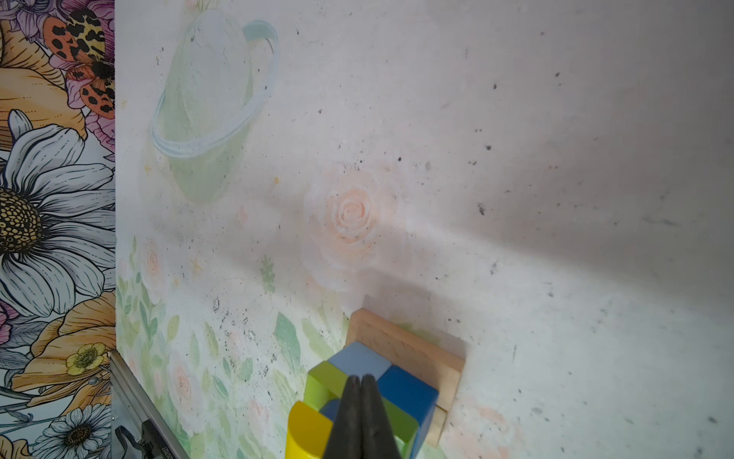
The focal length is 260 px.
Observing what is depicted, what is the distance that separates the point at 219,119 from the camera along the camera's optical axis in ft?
0.905

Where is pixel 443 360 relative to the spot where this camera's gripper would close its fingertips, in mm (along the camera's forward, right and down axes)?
(53, 49, 12)

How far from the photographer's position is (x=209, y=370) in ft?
1.057

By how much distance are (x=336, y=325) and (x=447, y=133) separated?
0.149 metres

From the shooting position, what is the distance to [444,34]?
0.481ft

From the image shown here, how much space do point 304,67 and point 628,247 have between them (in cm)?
22.8

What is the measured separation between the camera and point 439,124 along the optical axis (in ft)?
0.495

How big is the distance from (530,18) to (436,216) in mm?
99

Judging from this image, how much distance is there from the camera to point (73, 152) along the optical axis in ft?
1.488

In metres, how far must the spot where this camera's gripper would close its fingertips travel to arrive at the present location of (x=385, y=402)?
0.044

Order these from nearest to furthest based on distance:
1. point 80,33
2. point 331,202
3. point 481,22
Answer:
point 481,22, point 331,202, point 80,33

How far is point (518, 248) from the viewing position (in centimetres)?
13.3

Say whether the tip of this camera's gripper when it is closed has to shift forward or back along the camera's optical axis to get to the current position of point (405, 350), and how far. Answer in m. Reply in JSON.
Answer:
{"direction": "forward", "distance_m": 0.062}

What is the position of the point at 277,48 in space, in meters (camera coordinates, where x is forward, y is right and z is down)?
(0.221, -0.071, -0.156)

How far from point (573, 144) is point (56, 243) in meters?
0.732

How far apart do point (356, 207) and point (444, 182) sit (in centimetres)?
6.4

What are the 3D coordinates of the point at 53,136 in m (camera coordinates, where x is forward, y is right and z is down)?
(0.432, -0.513, -0.169)

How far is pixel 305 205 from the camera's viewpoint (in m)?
0.214

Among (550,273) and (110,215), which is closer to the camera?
(550,273)

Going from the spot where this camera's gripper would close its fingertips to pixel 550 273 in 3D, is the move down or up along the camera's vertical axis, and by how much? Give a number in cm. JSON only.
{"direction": "up", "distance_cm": 3.6}

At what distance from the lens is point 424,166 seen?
157 mm

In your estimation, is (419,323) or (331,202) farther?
(331,202)

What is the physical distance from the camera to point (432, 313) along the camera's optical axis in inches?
6.31

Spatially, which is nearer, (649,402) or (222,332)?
(649,402)

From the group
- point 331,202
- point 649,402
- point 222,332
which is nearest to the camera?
point 649,402

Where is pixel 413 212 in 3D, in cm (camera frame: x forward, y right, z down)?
(16.3, 3.4, -1.8)

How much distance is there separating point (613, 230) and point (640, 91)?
5.4 cm
